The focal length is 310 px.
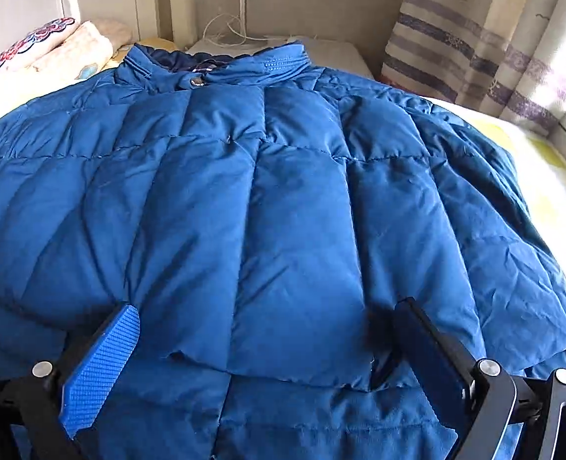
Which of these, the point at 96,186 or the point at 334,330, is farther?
the point at 96,186

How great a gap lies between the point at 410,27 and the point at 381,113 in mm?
605

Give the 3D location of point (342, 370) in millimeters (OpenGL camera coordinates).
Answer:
(21, -49, -97)

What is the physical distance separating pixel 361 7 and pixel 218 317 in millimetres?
1021

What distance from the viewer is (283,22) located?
2.642 feet

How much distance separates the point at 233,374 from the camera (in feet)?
0.316

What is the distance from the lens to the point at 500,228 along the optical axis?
130 millimetres

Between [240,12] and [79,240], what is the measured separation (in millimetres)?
906

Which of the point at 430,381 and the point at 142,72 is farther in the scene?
the point at 142,72

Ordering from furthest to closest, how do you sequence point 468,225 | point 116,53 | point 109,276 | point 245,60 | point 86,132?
1. point 116,53
2. point 245,60
3. point 86,132
4. point 468,225
5. point 109,276

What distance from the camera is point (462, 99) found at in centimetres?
49.9

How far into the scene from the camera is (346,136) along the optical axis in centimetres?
17.4

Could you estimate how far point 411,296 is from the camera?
0.365ft

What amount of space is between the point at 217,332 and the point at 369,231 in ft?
0.248

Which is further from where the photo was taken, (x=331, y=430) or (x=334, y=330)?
(x=334, y=330)

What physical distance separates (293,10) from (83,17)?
747 millimetres

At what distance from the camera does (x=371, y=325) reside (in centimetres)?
10.7

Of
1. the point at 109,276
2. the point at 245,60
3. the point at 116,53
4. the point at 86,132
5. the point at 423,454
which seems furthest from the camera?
the point at 116,53

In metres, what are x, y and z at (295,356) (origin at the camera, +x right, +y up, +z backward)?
(0.005, -0.044, -0.100)

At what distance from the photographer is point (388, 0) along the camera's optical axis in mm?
722

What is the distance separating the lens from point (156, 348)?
9.6 cm

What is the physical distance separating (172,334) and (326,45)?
93.8cm

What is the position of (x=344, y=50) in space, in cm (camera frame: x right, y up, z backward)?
(19.3, 53.7, -78.9)
